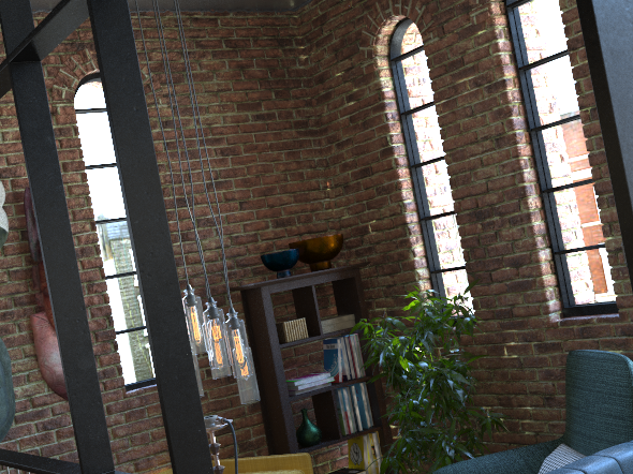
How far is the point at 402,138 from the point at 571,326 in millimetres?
1548

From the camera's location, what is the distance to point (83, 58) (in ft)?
16.9

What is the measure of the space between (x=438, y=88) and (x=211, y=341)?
85.7 inches

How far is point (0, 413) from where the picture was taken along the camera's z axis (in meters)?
4.60

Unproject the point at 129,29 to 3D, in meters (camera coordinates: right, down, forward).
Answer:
(-0.24, -0.26, 1.21)

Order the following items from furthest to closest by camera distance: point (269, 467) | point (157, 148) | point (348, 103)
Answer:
point (348, 103) > point (157, 148) > point (269, 467)

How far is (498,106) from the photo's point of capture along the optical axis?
4.72m

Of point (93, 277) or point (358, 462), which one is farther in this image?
point (358, 462)

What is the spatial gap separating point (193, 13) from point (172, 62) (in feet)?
1.15

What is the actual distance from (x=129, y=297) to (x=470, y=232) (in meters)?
1.91

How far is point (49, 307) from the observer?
4.79 m

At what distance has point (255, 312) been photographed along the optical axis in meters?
5.35

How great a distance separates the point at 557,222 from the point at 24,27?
3.61 meters

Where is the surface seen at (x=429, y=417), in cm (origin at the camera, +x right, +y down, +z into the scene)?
(55, 88, 457)

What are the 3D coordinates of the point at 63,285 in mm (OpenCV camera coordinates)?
(-393, 76, 1465)

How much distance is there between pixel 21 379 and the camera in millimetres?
4756

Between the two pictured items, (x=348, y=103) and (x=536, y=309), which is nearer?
(x=536, y=309)

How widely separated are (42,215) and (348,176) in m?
4.38

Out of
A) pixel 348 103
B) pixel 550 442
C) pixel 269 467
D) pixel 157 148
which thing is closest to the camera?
pixel 550 442

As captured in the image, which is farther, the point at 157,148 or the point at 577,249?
the point at 157,148

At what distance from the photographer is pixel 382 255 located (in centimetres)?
561

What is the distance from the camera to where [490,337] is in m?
4.96

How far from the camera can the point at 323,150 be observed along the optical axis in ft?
19.6
